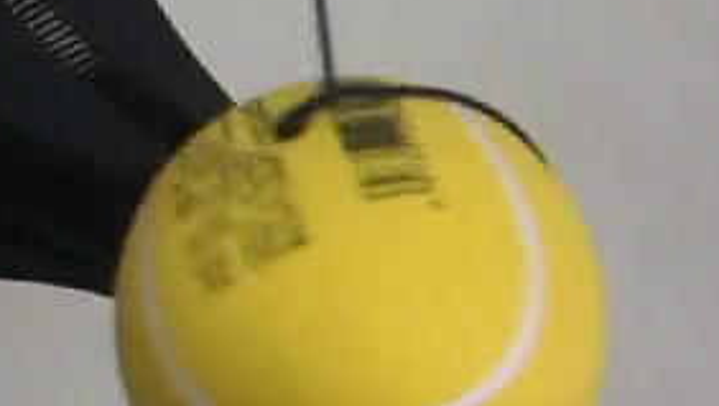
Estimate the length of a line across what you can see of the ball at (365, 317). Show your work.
Real size: about 5.1 cm
Opposite edges: (116, 317), (602, 317)
Size in pixels = 602 - 116 = 486 px
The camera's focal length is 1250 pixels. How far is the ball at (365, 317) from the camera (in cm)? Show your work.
Depth = focal length * real size / size in pixels = 1250 * 5.1 / 486 = 13.1 cm
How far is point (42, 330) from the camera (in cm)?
53.6
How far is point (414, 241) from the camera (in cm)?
12.5
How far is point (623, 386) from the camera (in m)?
0.475
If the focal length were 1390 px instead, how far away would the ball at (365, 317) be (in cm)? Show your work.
Depth = focal length * real size / size in pixels = 1390 * 5.1 / 486 = 14.6 cm
